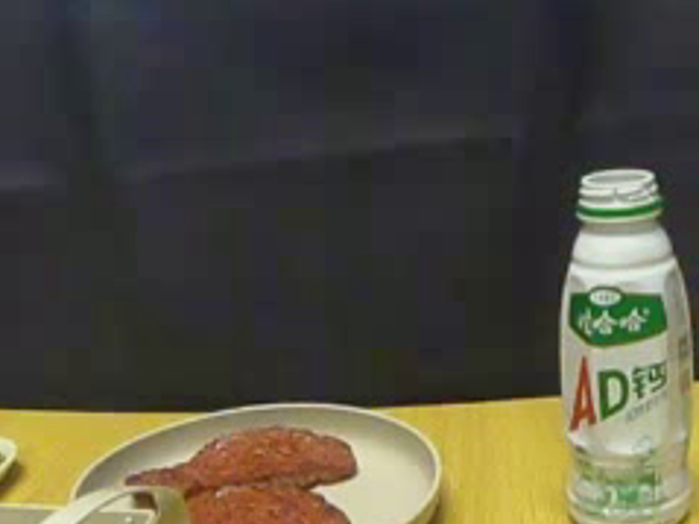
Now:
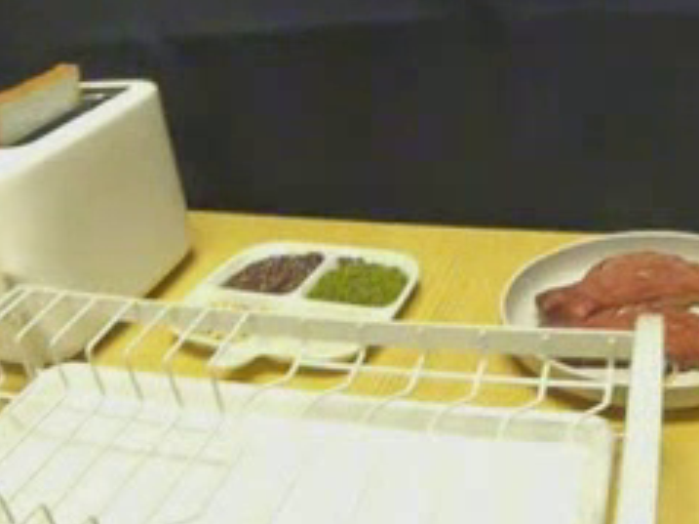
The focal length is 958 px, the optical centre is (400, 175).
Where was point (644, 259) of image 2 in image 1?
[267, 435]
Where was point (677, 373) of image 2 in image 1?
out of view
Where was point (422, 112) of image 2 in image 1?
[38, 282]
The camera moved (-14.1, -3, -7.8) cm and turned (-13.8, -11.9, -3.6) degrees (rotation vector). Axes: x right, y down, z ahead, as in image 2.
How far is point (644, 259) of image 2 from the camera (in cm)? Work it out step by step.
In image 1: (267, 435)
Lens distortion: too large to triangulate
Depth ≈ 65.8 cm
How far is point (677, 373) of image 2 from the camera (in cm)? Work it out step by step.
In image 1: out of view, so can't triangulate
Depth ≈ 53.0 cm
